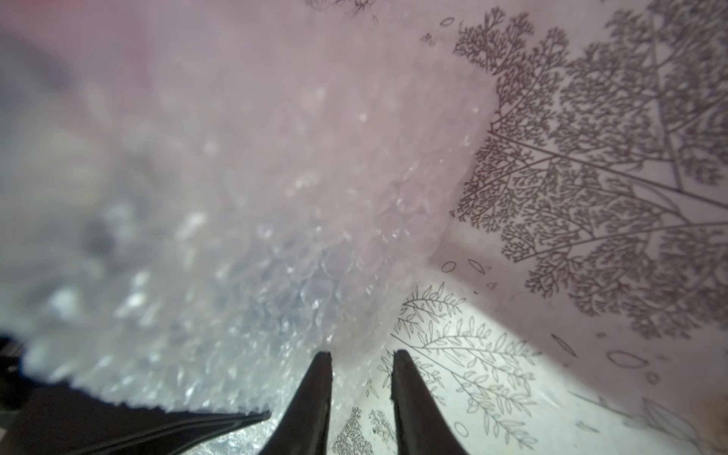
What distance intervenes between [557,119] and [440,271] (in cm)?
6.9

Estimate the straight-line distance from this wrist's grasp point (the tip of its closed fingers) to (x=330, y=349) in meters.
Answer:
0.026

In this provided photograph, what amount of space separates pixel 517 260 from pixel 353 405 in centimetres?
13.9

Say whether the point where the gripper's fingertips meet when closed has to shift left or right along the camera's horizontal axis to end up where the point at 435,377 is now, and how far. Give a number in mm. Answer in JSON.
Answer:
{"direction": "right", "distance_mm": 37}

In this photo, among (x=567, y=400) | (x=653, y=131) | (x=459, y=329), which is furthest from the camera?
(x=459, y=329)

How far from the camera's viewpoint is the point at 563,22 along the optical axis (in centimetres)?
8.1

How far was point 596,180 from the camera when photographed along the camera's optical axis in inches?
3.15

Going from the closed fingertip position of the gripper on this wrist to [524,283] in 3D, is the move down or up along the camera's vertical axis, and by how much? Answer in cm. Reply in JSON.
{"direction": "up", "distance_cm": 2.9}

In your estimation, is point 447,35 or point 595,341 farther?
point 447,35

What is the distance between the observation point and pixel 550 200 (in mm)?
89

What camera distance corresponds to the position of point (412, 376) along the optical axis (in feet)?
0.260

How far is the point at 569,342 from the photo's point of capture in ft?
0.292

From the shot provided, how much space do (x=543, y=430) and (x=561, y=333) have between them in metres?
0.038

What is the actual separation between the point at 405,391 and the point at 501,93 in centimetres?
10.1

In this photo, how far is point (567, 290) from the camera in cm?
8.8

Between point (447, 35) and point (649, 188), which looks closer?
point (649, 188)

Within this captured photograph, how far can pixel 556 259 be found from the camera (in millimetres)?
89

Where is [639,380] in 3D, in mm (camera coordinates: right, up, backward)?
(86, -45, -78)

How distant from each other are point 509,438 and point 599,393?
0.041m

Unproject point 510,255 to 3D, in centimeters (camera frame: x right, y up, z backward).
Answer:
(5.8, -1.2, -9.9)

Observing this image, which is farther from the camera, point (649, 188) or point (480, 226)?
point (480, 226)

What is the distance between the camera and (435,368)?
127 mm

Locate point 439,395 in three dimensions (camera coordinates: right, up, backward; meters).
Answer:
(0.040, -0.080, -0.127)

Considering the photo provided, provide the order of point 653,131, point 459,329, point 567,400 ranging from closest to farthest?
point 653,131, point 567,400, point 459,329

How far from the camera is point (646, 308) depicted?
0.248 feet

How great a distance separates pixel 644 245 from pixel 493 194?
4.4 cm

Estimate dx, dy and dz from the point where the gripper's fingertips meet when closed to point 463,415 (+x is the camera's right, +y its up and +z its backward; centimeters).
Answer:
(4.8, -3.3, -2.4)
